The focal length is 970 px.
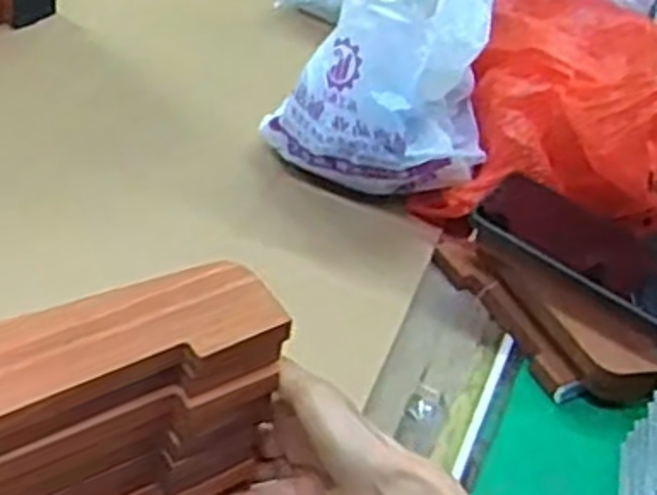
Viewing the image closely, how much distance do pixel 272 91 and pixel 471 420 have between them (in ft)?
1.088

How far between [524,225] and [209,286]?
0.411 m

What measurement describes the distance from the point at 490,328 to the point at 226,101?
298mm

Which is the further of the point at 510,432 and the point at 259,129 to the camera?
the point at 259,129

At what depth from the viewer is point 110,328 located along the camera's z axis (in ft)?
1.490

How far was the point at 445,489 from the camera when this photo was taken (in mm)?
454

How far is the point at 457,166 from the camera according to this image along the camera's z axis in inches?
29.22

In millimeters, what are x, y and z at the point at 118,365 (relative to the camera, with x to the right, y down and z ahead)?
(-96, 54, 446)

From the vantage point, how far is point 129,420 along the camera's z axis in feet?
1.553

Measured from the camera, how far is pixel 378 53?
67.5 centimetres

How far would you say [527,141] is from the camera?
0.735 meters

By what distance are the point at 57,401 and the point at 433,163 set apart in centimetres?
37.0

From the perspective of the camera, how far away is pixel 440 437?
0.637 m

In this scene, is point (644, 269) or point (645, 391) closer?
point (645, 391)

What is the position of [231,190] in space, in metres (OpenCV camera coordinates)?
(-0.077, -0.045, 0.778)

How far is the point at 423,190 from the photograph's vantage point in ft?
2.542

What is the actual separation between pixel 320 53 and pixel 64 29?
30.8 centimetres

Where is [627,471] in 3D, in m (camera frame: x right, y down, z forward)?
(0.190, 0.143, 0.622)

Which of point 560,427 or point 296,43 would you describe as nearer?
point 560,427

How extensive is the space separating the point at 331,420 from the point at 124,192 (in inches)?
14.87

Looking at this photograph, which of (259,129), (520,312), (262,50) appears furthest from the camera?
(262,50)

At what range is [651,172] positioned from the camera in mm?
711

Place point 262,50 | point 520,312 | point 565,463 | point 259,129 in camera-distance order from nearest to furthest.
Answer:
point 565,463
point 520,312
point 259,129
point 262,50
